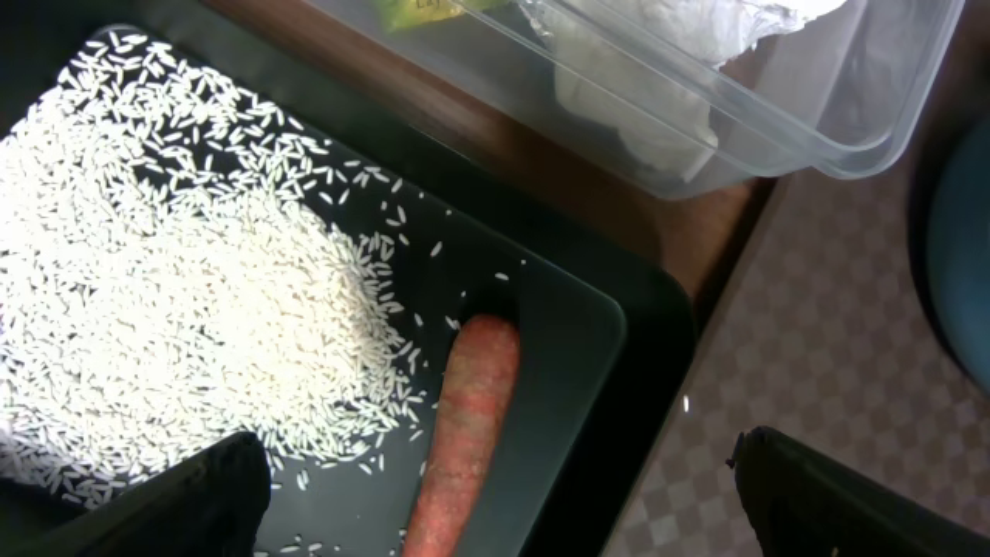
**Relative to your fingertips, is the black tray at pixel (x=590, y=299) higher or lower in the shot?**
higher

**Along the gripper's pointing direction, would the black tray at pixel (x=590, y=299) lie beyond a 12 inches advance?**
nope

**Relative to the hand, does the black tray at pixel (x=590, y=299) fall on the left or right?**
right

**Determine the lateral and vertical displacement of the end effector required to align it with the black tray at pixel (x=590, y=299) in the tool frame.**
right by 1.6 inches and down by 1.3 inches

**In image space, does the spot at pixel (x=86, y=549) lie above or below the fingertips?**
below

